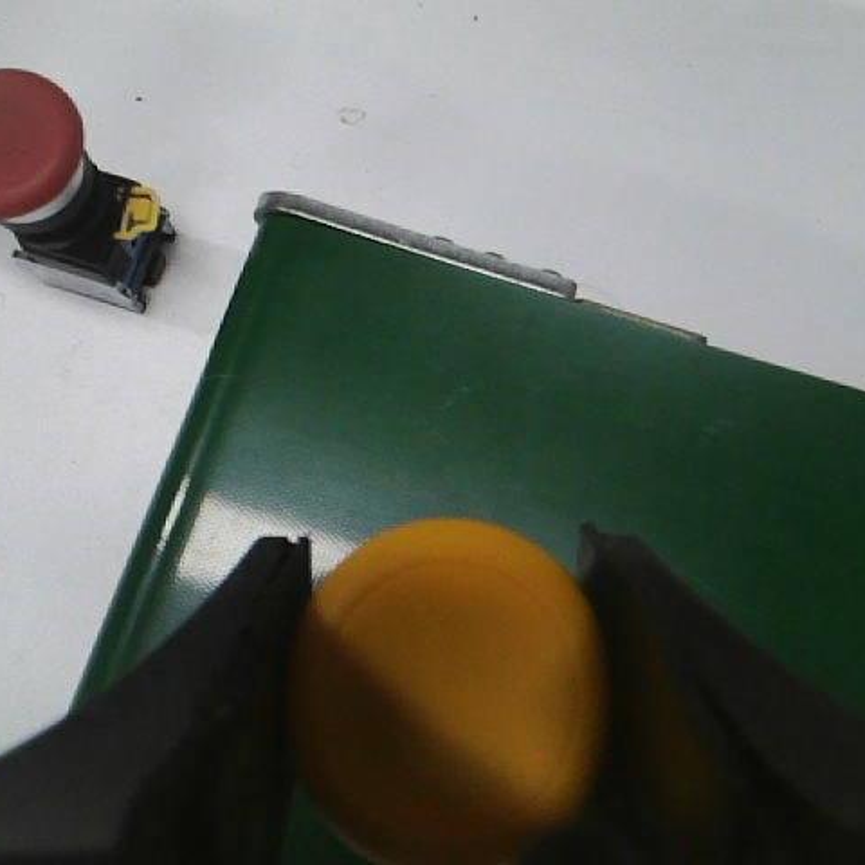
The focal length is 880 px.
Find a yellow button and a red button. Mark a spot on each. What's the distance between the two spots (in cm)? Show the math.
Yellow button: pixel (449, 710), depth ≈ 10.2 cm
Red button: pixel (0, 136), depth ≈ 20.9 cm
Difference across the image ≈ 14.2 cm
Depth difference = 20.9 - 10.2 = 10.7 cm
Total distance = √(difference across the image² + depth difference²) = √(14.2² + 10.7²) = 17.8 cm
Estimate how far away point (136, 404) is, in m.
0.271
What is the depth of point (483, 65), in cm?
30.4
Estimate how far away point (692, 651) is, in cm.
9.0
